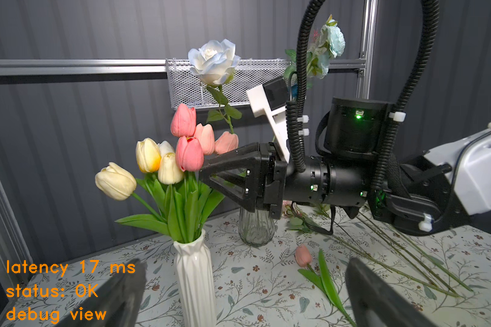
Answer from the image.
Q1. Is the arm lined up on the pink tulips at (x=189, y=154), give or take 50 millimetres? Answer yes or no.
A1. No

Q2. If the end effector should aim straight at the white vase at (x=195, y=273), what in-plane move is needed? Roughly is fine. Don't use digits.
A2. Seventy-four millimetres to the left / two hundred sixteen millimetres down

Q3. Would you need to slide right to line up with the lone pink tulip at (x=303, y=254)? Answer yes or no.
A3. Yes

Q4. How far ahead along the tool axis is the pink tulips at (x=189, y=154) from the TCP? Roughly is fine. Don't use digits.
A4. One hundred eighty millimetres

